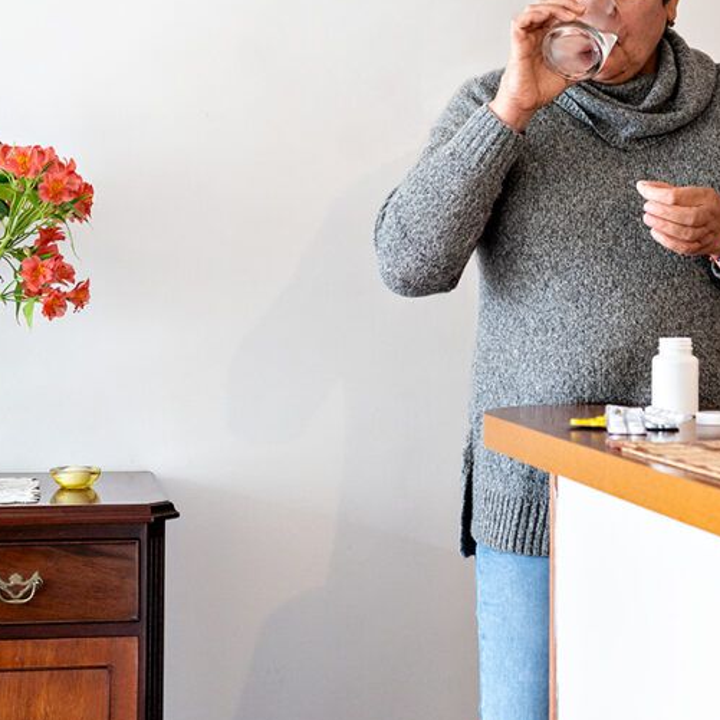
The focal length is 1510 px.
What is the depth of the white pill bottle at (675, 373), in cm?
144.8
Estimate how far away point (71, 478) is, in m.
2.168
